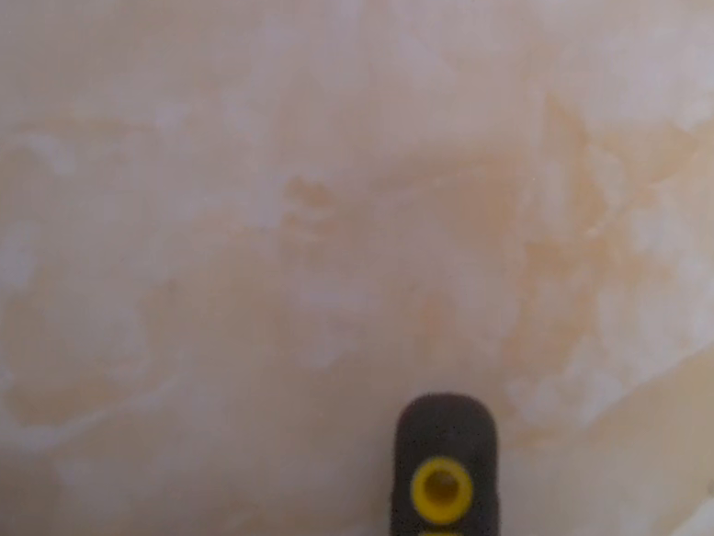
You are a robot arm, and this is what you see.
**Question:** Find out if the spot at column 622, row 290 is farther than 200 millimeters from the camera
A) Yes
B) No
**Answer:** B

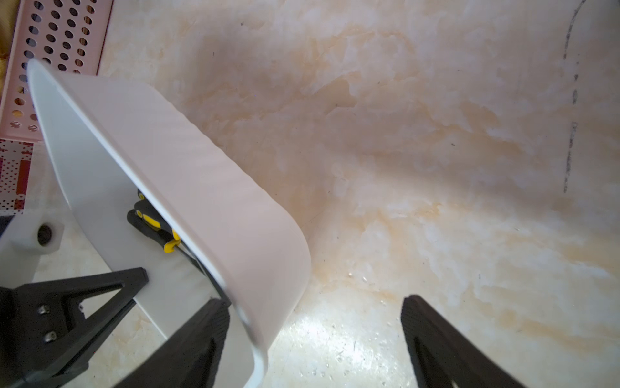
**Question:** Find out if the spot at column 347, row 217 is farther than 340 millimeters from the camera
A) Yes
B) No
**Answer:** B

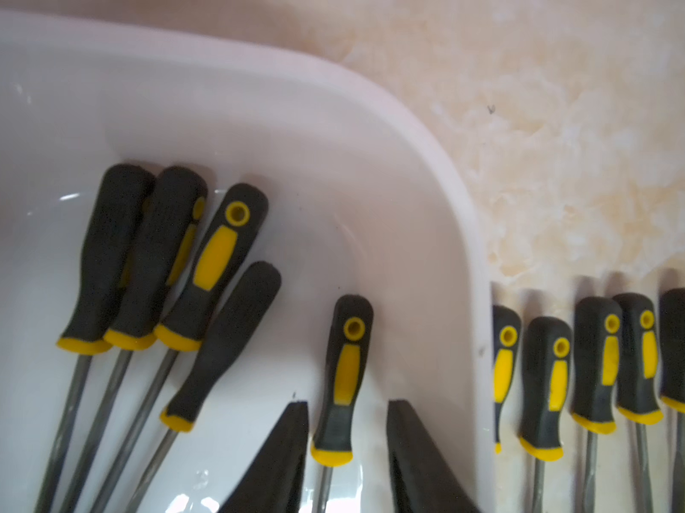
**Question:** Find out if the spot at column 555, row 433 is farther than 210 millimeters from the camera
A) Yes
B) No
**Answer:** B

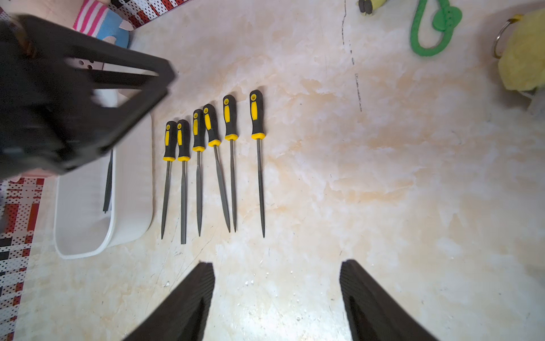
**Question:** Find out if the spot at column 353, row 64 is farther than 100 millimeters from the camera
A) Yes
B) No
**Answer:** A

